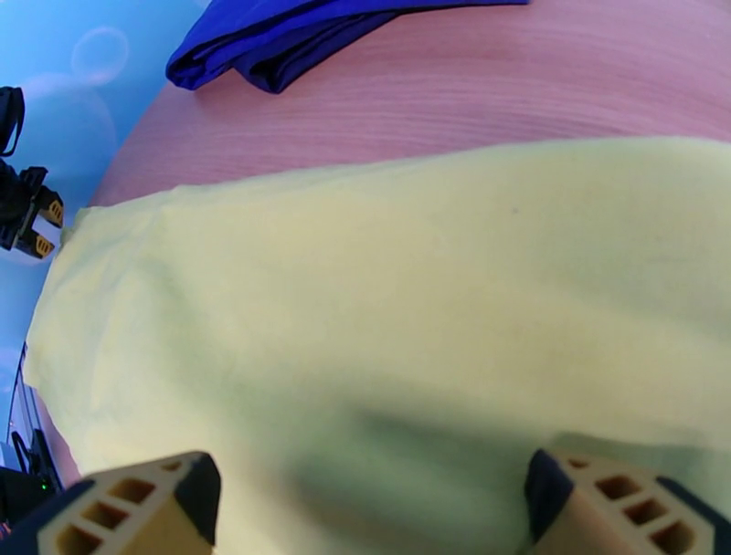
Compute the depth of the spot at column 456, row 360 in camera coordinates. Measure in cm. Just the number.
11.8

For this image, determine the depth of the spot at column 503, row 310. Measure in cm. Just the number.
11.7

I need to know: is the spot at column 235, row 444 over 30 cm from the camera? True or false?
False.

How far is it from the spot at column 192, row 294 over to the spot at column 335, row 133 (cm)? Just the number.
11.3

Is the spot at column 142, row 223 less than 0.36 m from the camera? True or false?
True.

